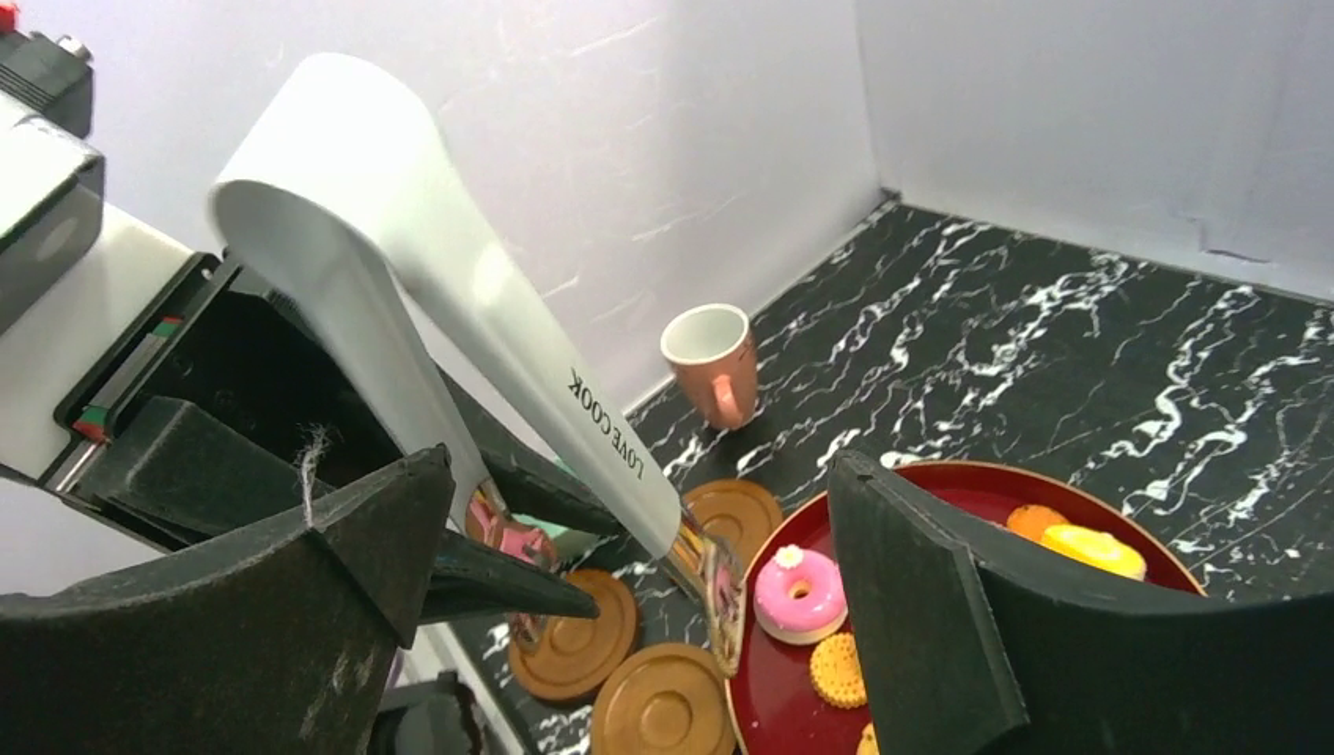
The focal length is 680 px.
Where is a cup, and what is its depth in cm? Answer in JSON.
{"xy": [707, 345], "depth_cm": 64.6}
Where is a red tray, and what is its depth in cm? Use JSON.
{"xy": [785, 722], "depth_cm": 44.9}
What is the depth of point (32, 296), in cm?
13.1
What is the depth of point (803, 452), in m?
0.619
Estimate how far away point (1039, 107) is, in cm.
69.2
